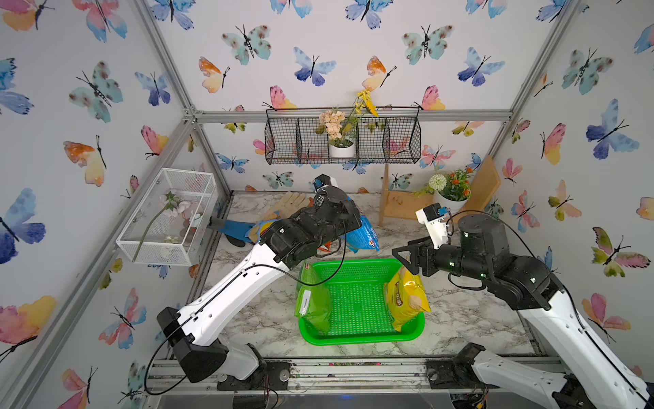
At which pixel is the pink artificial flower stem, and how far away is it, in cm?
(172, 206), 75.8 cm
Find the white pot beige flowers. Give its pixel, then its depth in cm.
(339, 146), 93.3 cm
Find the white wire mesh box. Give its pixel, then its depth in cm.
(170, 227), 72.7 cm
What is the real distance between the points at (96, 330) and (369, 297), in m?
0.755
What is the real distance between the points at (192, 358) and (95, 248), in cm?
40.1
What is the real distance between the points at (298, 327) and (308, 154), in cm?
69.3
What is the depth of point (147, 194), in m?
0.679
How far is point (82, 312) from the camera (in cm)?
51.0
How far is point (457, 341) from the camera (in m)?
0.821
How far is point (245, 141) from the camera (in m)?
1.054
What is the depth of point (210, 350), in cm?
41.9
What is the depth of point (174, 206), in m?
0.762
